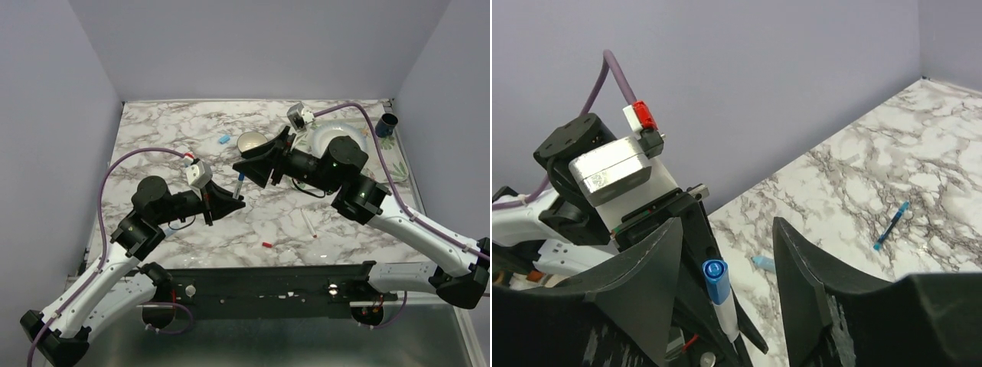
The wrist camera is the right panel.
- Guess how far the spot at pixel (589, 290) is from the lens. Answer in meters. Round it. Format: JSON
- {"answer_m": 0.07}
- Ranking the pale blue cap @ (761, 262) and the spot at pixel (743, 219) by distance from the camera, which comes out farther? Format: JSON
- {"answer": "spot at pixel (743, 219)"}
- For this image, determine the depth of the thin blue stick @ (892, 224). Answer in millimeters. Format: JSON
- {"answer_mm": 545}
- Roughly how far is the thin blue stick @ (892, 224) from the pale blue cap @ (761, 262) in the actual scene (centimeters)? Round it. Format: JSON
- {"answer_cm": 26}
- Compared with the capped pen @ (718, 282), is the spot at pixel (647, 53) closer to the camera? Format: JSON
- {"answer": false}
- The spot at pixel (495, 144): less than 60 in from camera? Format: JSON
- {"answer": true}
